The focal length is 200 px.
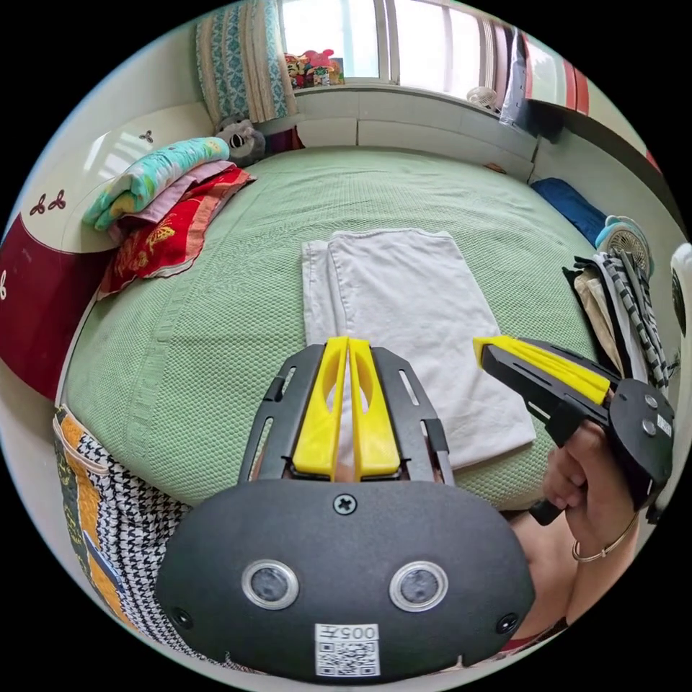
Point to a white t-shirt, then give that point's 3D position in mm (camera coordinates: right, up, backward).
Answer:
[404, 317], at (71, 42, -250)

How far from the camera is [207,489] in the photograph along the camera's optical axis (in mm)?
179

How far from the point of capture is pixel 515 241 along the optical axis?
34.2 cm

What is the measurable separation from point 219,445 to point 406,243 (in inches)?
16.15

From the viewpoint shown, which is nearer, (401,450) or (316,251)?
(401,450)

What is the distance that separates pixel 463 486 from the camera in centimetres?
17.1

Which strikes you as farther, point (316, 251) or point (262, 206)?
point (262, 206)

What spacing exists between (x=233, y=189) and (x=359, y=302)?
64.5cm

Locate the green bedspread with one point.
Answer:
(216, 288)

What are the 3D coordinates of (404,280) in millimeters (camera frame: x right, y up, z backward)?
(82, 101, -276)

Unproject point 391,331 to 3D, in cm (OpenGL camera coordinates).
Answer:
(5.3, 2.2, -24.3)

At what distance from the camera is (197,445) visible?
0.198 metres

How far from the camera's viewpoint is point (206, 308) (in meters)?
0.281

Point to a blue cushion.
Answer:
[569, 202]

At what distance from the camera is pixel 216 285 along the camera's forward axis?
0.307m

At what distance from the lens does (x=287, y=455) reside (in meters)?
0.064

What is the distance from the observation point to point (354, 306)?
259 millimetres

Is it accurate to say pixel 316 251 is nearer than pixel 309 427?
No

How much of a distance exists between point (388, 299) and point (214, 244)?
42.2 centimetres

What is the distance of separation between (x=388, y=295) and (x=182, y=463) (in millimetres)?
362
